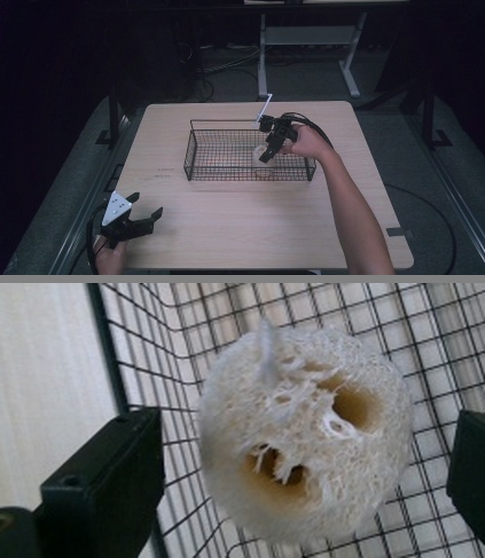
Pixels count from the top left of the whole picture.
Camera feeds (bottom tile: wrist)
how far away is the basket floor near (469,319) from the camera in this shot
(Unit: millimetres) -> 177 mm
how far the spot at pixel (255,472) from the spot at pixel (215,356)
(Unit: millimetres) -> 96 mm
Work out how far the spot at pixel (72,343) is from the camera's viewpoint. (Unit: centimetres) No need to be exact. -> 20 cm
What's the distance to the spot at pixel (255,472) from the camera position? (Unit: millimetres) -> 112 mm
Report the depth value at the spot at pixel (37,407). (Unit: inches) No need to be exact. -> 8 in
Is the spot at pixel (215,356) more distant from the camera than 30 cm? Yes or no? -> no
